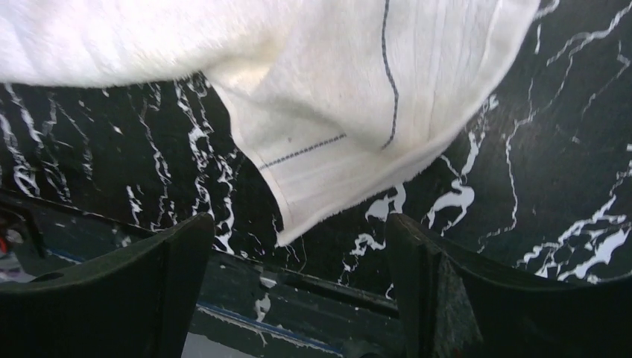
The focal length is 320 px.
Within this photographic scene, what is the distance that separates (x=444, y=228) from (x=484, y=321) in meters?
0.15

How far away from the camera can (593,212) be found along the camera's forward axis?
180mm

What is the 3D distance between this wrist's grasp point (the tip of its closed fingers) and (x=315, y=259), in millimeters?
115

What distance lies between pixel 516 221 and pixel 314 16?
6.50 inches

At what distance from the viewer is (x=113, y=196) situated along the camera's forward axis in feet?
0.96

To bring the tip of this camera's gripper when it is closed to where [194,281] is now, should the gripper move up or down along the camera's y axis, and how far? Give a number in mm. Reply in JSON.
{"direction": "down", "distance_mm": 21}

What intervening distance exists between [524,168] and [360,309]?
0.16m

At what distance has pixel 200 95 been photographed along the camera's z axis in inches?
8.59

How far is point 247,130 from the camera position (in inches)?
8.18

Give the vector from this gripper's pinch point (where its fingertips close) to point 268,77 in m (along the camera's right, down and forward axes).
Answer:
(-0.015, -0.068, 0.007)

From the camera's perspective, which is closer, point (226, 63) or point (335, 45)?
point (335, 45)

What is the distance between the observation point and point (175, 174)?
25.7 cm

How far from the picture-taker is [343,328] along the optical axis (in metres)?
0.28

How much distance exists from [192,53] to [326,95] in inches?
3.02

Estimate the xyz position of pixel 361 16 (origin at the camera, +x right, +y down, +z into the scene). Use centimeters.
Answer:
(2.1, -7.5, 14.6)

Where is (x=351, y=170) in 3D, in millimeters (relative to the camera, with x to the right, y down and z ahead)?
(22, -8, 207)

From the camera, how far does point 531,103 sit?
164 millimetres

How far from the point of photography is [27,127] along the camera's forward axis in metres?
0.28

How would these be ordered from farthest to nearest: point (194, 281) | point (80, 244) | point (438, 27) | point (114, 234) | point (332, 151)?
point (80, 244) > point (114, 234) > point (332, 151) > point (438, 27) > point (194, 281)

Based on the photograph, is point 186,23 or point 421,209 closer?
point 186,23

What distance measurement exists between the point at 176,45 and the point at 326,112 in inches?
3.52

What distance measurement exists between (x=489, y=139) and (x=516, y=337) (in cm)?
14.2

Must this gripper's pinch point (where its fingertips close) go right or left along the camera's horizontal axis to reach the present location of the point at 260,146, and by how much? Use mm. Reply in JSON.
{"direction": "left", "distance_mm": 29}

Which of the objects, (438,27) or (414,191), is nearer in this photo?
(438,27)

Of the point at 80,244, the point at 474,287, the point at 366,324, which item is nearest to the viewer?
the point at 474,287

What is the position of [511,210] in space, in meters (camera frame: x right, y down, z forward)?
(0.117, 0.017, 0.192)

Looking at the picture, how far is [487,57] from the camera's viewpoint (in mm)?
160
